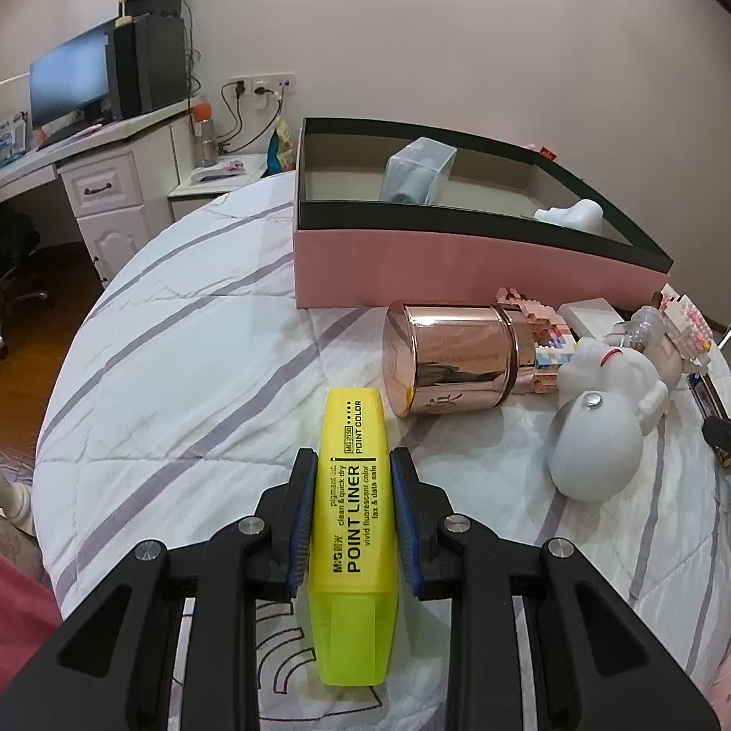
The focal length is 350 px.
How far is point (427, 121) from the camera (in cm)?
104.7
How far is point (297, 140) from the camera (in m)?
1.118
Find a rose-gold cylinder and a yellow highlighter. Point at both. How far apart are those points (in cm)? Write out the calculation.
Rose-gold cylinder: at (449, 359), depth ~ 11.6 cm
Yellow highlighter: at (352, 574), depth ~ 8.0 cm
Difference across the image ~ 6.7 cm
Depth difference = 11.6 - 8.0 = 3.6 cm
Straight-line distance = sqrt(difference across the image**2 + depth difference**2) = sqrt(6.7**2 + 3.6**2) = 7.6 cm
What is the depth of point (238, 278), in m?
0.189
